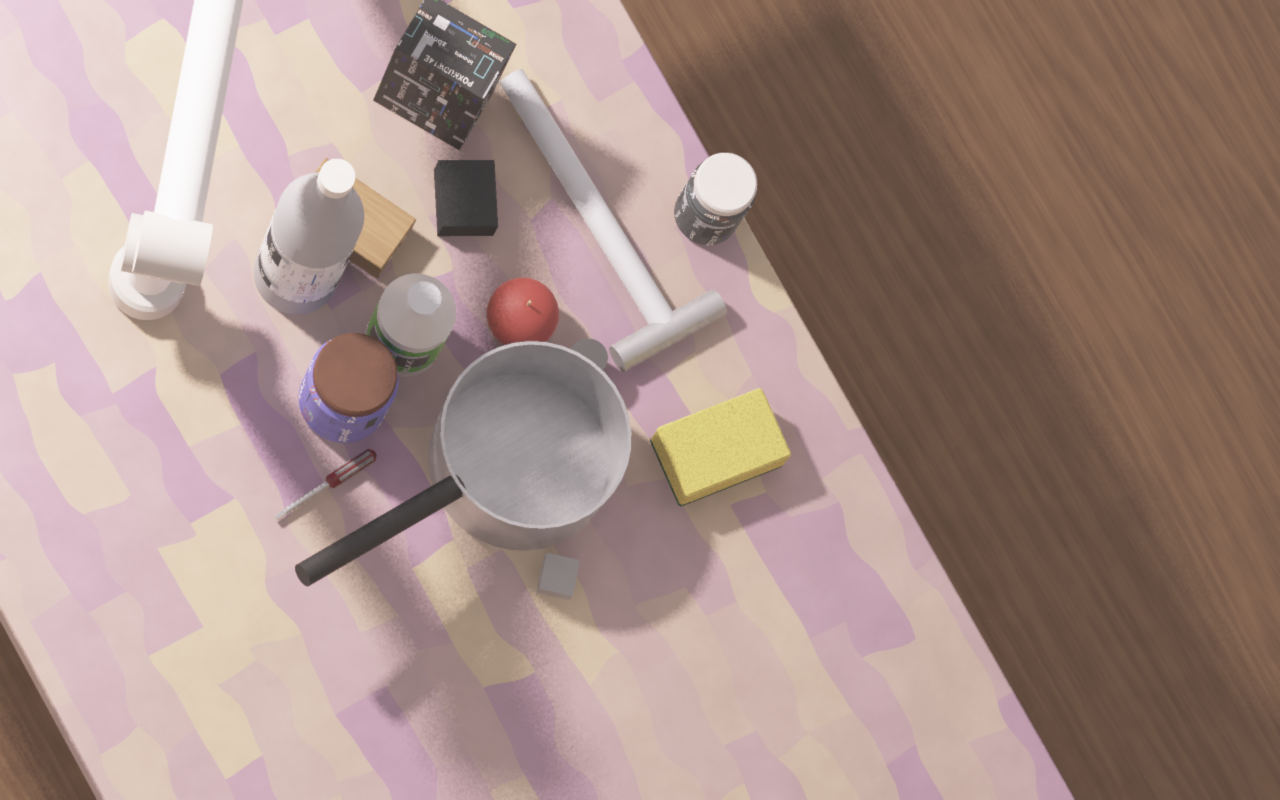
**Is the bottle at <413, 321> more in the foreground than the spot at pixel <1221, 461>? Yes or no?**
Yes.

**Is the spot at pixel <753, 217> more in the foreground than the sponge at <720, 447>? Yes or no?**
No.

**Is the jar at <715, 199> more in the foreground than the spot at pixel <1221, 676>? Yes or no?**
Yes.

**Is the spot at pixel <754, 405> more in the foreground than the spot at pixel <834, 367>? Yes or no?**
Yes.

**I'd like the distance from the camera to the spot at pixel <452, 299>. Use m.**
5.08 m from the camera.

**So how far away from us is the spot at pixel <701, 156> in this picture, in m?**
It's about 5.26 m away.

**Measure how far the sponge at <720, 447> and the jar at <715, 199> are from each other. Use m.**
Roughly 0.22 m.

